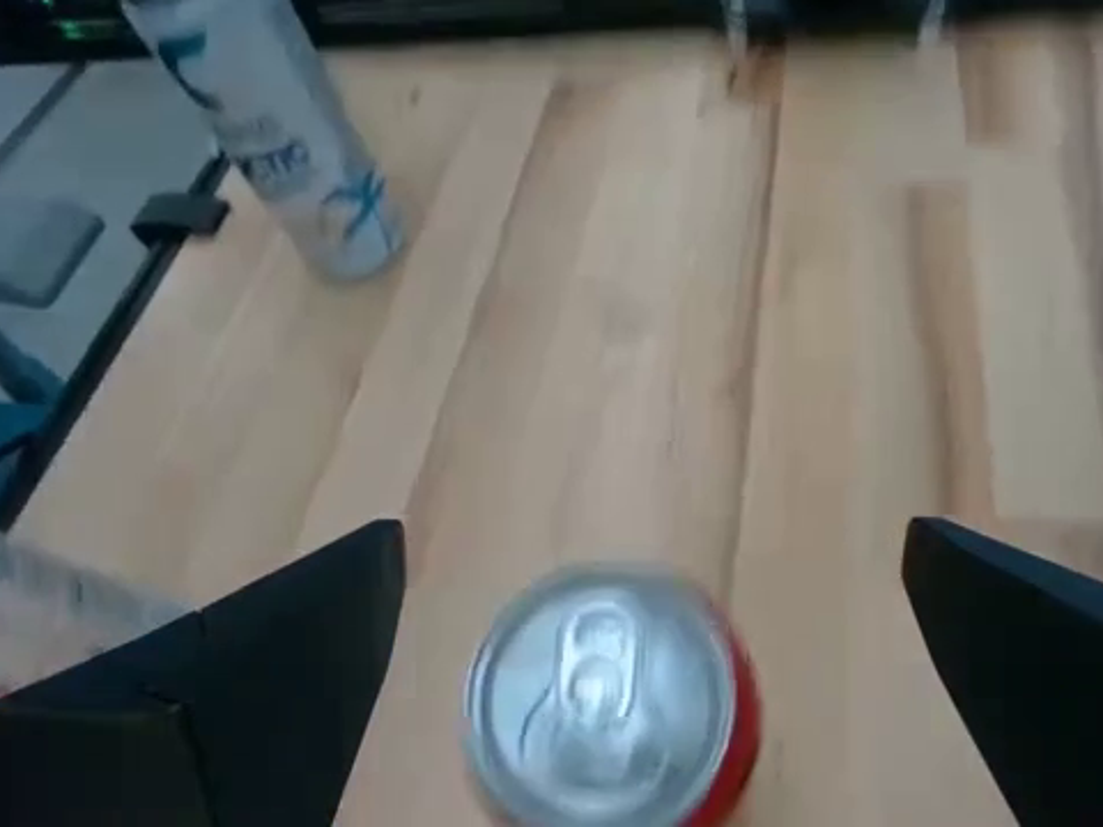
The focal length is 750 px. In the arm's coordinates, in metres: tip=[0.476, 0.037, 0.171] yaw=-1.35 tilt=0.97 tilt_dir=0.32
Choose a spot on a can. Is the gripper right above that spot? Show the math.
Can: at (612, 688)
Spot straight below the gripper: (685, 653)
Error right in the image ≈ -0.015 m
Error up in the image ≈ -0.006 m
Image right, in the arm's axes = (cos(yaw), sin(yaw)) = (cos(-1.35), sin(-1.35)) = (0.219, -0.976)
Image up, in the arm's axes = (-sin(yaw), cos(yaw)) = (0.976, 0.219)
Move = error right × image right + error up × image up = -0.015 × (0.219, -0.976) + (-0.006) × (0.976, 0.219) = (-0.009, 0.013) m
Goal = tip + move = (0.476, 0.037) + (-0.009, 0.013) = (0.467, 0.050) m
Distance to move = √((-0.009)² + 0.013²) = 0.016 m
Lined up (within 0.02 m)? 0.016 < 0.02, so yes
